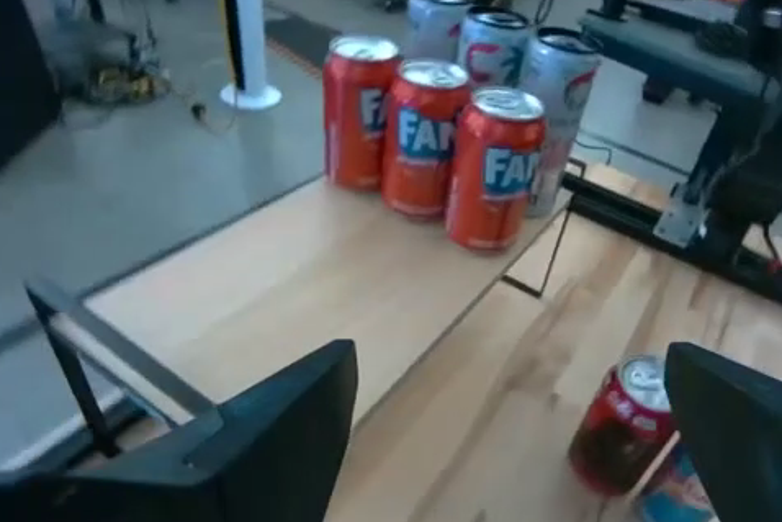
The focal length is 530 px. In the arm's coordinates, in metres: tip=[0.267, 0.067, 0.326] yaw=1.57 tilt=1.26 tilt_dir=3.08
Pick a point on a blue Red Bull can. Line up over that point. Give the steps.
Blue Red Bull can: pixel (676, 503)
Where the gripper would land: below the picture
Gap right in the picture ≈ 0.200 m
Gap up in the picture ≈ 0.132 m
Picture right, in the arm's axes = (cos(yaw), sin(yaw)) = (cos(1.57), sin(1.57)) = (0.001, 1.000)
Picture up, in the arm's axes = (-sin(yaw), cos(yaw)) = (-1.000, 0.001)
Move = gap right × picture right + gap up × picture up = 0.200 × (0.001, 1.000) + 0.132 × (-1.000, 0.001) = (-0.132, 0.200) m
Target = tip + move = (0.267, 0.067) + (-0.132, 0.200) = (0.135, 0.267) m
Length of the move = √((-0.132)² + 0.200²) = 0.240 m
Already lined up (within 0.02 m)? 0.240 ≥ 0.02, so no
